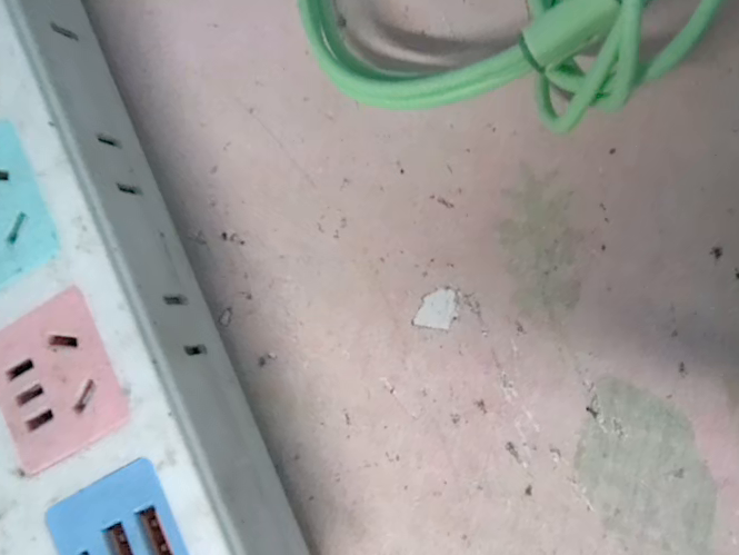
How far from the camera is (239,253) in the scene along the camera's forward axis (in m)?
0.215

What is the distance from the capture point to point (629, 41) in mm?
146

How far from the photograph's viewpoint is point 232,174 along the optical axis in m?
0.216

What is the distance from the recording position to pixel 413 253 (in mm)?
195

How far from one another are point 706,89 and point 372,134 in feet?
0.273

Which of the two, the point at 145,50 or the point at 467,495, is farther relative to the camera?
the point at 145,50

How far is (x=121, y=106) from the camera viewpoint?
0.225 meters

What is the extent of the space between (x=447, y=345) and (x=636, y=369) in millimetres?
48

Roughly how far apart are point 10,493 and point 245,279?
0.074 m

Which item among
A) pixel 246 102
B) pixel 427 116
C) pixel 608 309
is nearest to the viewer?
pixel 608 309

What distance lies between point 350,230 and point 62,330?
0.072m

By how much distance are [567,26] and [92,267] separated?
12.1 centimetres

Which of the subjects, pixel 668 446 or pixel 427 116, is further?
pixel 427 116

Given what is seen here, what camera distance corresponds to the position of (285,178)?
0.688ft

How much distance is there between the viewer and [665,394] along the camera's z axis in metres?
0.169

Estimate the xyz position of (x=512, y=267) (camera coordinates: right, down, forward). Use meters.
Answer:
(0.037, -0.002, 0.184)

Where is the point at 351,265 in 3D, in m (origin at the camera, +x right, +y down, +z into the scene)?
(-0.003, -0.002, 0.201)

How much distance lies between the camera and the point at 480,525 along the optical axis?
7.28 inches

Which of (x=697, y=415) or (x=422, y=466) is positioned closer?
(x=697, y=415)

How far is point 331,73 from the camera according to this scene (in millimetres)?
197

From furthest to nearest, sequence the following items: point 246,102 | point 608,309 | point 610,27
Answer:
point 246,102
point 608,309
point 610,27

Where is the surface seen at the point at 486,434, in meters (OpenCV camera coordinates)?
(0.030, 0.038, 0.185)
